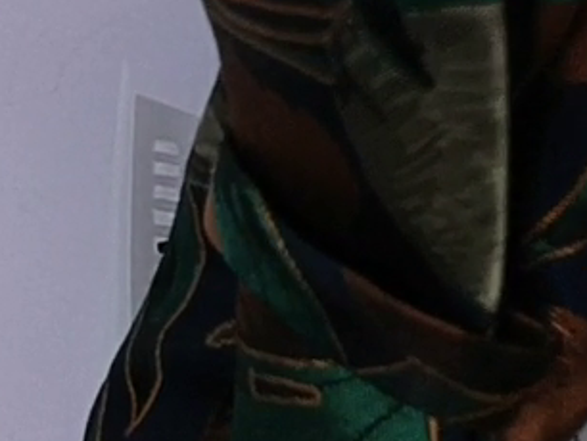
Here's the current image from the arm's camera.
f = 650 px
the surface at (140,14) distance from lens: 48.9 cm
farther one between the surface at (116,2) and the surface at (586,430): The surface at (116,2)
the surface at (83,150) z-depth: 46.0 cm
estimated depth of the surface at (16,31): 45.9 cm
